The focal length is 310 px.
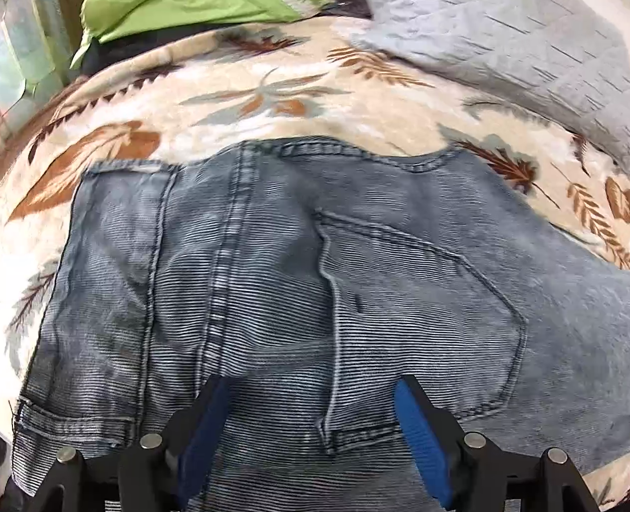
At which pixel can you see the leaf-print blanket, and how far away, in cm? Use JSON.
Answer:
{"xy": [262, 103], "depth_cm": 27.9}

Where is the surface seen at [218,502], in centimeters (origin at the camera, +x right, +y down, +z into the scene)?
(-3.6, 8.9, 8.1)

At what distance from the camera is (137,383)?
0.107 m

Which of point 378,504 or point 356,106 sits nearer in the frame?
point 378,504

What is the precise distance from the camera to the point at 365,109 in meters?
0.288

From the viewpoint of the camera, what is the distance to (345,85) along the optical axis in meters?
0.313

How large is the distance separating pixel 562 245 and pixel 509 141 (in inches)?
7.47

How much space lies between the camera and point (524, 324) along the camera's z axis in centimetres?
15.8

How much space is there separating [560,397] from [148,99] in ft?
1.514

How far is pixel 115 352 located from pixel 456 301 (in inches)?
6.91

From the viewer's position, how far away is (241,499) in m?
0.084

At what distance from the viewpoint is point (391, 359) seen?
11.9 centimetres

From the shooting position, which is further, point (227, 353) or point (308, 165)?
point (308, 165)

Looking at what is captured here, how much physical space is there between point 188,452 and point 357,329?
3.14 inches

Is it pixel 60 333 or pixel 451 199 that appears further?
pixel 451 199

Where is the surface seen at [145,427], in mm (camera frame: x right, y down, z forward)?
(-70, 68, 96)

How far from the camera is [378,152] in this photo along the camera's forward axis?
0.800 ft

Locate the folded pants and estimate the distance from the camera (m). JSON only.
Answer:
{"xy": [361, 308], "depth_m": 0.126}

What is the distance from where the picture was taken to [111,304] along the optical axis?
123 millimetres
